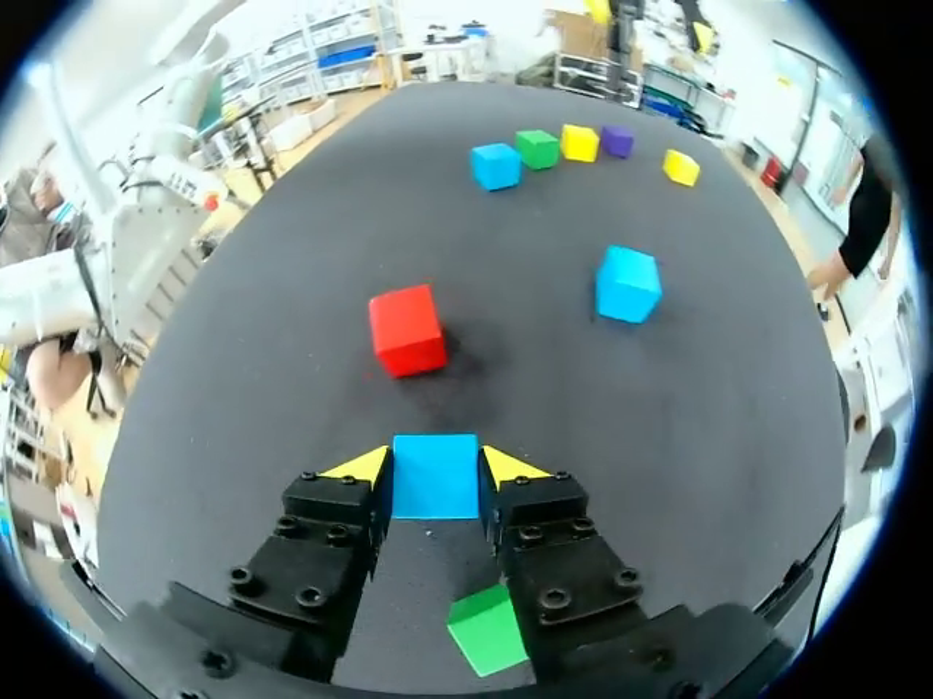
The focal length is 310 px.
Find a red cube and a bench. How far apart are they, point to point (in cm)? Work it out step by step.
Red cube: at (406, 329), depth ≈ 13.4 cm
Bench: at (701, 437), depth ≈ 12.1 cm
Offset in the image plane ≈ 17.1 cm
Depth offset = 13.4 − 12.1 = 1.3 cm
Distance = √(offset in the image plane² + depth offset²) = √(17.1² + 1.3²) = 17.1 cm
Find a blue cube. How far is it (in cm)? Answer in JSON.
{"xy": [433, 485], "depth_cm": 9.3}
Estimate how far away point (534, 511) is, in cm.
6.2
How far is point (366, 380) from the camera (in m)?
0.15
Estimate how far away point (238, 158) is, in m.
2.31
